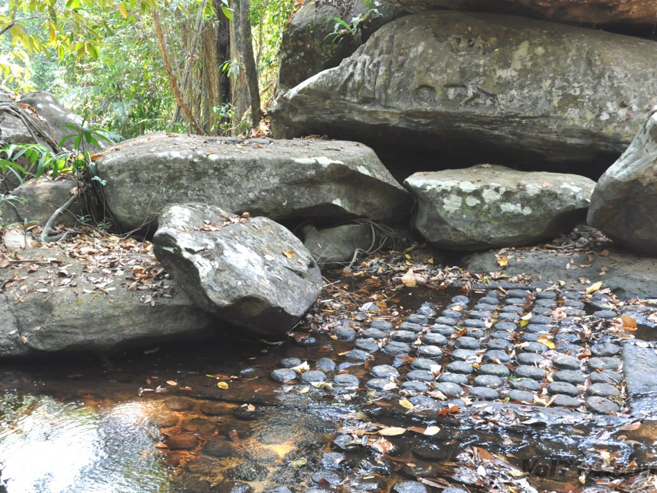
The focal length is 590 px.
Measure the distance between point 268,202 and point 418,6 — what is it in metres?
2.89

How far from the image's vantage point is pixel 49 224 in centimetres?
546

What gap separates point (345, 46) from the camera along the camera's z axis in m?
7.92

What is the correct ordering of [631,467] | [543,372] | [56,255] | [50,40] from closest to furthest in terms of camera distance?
[631,467] → [543,372] → [56,255] → [50,40]

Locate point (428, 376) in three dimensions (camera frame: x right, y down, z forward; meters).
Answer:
(0.61, 0.79, 3.60)

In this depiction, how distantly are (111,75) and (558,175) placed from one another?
8511 millimetres

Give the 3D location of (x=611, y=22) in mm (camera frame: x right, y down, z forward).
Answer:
(2991, -2371, 6283)

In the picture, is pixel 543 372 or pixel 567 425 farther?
pixel 543 372

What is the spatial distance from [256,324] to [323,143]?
3239 millimetres

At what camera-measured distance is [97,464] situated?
106 inches

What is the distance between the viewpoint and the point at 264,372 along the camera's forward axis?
374 cm

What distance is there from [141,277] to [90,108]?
9.36 metres

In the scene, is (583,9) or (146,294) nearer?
(146,294)

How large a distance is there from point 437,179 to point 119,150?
3.33 m

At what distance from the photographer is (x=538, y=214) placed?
5.74 meters

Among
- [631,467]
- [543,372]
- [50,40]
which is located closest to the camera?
[631,467]

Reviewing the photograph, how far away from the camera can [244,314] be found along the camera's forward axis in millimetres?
3791

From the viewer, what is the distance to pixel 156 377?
144 inches

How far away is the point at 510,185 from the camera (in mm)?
5894

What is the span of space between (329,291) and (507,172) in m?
2.47

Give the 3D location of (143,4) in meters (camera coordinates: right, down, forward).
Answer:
(-1.57, -2.05, 4.97)

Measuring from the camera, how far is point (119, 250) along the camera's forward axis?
5073 mm

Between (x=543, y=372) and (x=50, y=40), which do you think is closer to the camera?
(x=543, y=372)
